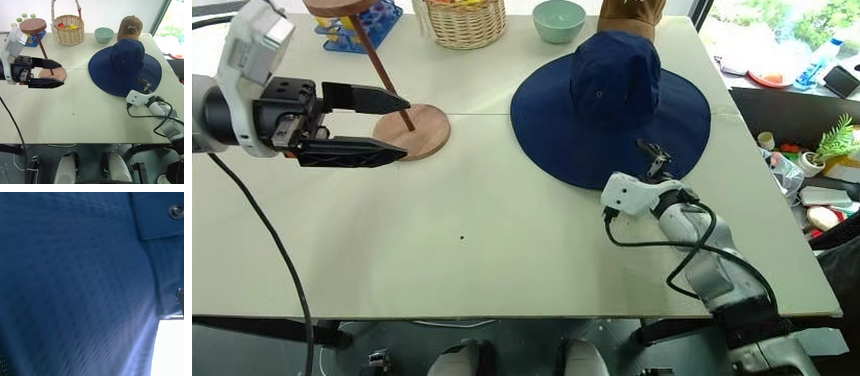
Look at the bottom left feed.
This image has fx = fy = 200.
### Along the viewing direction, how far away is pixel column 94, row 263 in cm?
Relative to the camera, pixel column 94, row 263 sits at a depth of 9.1 cm.

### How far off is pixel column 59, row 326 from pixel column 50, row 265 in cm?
The segment joining pixel column 50, row 265 and pixel column 59, row 326 has a length of 2.3 cm.

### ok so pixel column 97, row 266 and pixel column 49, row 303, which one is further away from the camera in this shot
Of the pair pixel column 97, row 266 and pixel column 49, row 303, the one farther out is pixel column 97, row 266.

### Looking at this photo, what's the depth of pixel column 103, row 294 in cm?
The distance between the camera and pixel column 103, row 294 comes out to 9.2 cm.

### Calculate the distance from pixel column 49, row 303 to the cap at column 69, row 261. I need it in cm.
Measured in 3D, the distance from pixel column 49, row 303 to the cap at column 69, row 261 is 2.0 cm.

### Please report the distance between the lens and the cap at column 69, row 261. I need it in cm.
From the viewpoint of this photo, the cap at column 69, row 261 is 8.0 cm away.

